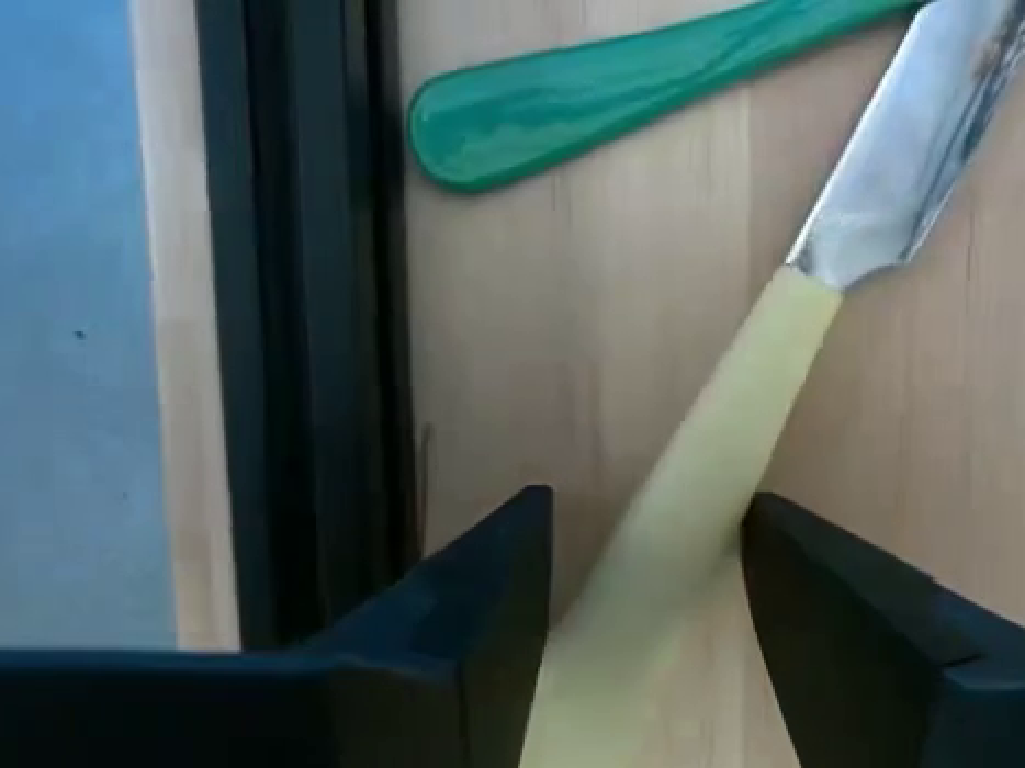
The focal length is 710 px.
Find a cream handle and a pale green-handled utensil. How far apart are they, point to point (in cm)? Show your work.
Cream handle: pixel (674, 536), depth: about 10.4 cm
Pale green-handled utensil: pixel (508, 117), depth: about 9.8 cm
Gap across the image: about 6.4 cm
Depth gap = 10.4 - 9.8 = 0.6 cm
Distance = sqrt(gap across the image^2 + depth gap^2) = sqrt(6.4^2 + 0.6^2) = 6.4 cm
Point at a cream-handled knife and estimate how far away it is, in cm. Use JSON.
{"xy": [971, 36], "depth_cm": 9.4}
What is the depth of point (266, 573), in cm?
10.4
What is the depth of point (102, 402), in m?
0.11
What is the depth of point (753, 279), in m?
0.10
